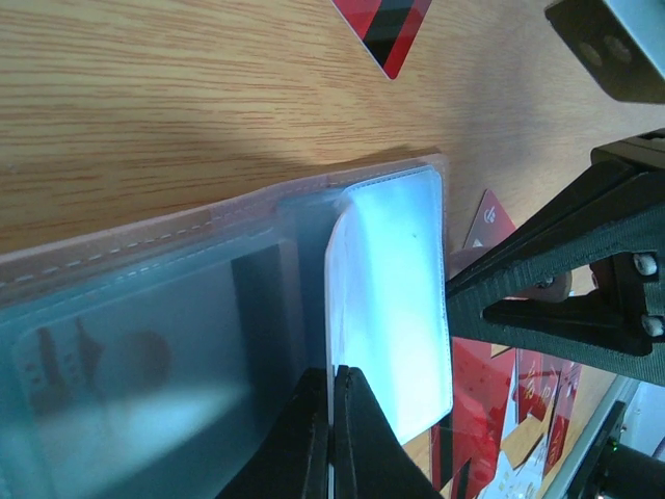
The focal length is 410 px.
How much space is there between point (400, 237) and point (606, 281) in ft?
0.26

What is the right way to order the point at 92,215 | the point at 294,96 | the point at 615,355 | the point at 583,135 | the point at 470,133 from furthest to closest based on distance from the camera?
the point at 583,135
the point at 470,133
the point at 615,355
the point at 294,96
the point at 92,215

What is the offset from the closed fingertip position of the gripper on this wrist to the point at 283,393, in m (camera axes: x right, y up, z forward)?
(-0.013, -0.004, 0.010)

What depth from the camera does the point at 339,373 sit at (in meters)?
0.09

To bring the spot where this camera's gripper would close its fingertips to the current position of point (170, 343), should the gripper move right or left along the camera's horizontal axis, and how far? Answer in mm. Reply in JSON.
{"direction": "left", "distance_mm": 33}

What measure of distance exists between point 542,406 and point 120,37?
33.8 centimetres

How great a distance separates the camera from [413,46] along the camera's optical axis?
0.13m

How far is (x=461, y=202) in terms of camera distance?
16.5cm

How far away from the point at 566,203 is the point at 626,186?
0.72 inches

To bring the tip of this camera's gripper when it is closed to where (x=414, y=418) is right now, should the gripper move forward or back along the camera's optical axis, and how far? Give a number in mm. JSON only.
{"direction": "forward", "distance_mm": 49}

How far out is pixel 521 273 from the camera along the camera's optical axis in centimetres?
13.0

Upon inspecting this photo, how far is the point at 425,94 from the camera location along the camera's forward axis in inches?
5.35

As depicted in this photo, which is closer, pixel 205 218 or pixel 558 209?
pixel 205 218

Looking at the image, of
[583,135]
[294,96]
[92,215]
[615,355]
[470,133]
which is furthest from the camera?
[583,135]

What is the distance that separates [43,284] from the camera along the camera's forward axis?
2.68 inches

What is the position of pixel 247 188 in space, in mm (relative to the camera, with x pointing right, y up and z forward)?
(-19, 14, 95)

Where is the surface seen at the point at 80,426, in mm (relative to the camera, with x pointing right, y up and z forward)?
(-45, -32, 72)

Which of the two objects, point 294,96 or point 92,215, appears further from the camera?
point 294,96

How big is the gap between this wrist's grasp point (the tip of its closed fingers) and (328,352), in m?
0.009

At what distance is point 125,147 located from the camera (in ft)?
0.25

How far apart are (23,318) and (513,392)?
0.26 m

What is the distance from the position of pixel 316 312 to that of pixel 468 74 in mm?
108

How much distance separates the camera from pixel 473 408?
20.9 cm

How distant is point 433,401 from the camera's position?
5.88 inches

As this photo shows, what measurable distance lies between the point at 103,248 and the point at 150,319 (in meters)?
0.02

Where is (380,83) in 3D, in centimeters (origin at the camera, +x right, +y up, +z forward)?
(1.5, 4.8, 12.0)

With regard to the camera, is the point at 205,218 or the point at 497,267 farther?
the point at 497,267
